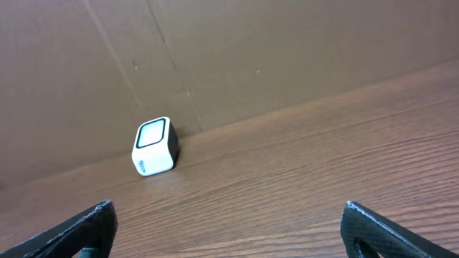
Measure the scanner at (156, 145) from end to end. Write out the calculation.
Physical size ~ 11.0 cm
Edge pixels: (132, 153), (177, 139)
Size in the image = sqrt((177 - 132)**2 + (153 - 139)**2) = 47 px
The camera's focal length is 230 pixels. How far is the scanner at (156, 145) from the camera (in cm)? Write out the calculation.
Depth = focal length * physical size / size in the image = 230 * 11.0 / 47 = 53.8 cm
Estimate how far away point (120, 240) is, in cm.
37.7
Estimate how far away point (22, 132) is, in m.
0.726
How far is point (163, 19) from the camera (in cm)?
54.5
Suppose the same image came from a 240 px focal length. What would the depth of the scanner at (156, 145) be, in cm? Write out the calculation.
Depth = focal length * physical size / size in the image = 240 * 11.0 / 47 = 56.2 cm
